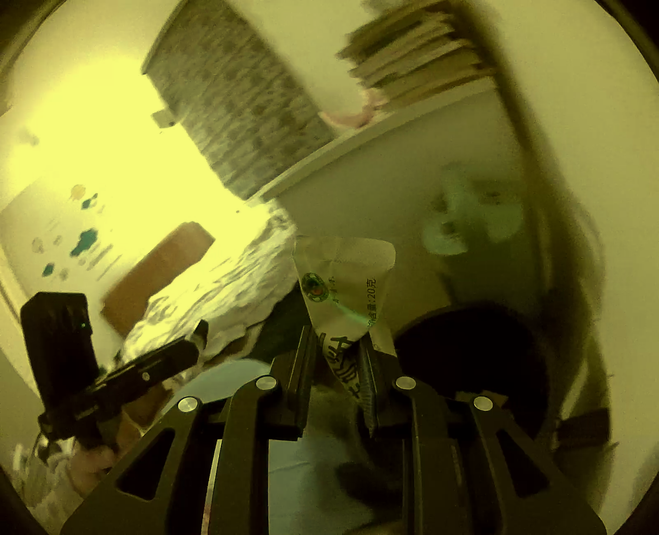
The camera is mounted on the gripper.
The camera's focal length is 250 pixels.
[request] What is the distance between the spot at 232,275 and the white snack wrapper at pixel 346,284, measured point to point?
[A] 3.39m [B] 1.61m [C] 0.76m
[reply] B
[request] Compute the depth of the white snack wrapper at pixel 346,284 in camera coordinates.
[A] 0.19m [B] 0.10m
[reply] B
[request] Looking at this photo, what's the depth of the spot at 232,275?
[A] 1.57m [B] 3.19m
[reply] A
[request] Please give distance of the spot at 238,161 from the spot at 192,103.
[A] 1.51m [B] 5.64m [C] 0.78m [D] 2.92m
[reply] C
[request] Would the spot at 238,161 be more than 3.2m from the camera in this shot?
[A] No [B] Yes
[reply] A
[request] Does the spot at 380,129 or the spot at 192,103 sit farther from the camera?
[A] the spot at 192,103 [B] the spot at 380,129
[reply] A
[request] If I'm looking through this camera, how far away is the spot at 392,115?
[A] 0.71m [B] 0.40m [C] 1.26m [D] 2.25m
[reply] B
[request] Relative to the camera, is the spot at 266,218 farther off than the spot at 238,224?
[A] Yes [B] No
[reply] B
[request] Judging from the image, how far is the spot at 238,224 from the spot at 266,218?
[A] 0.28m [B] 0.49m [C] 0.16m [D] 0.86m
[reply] D
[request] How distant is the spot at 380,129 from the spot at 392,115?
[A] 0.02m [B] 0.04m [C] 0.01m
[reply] B
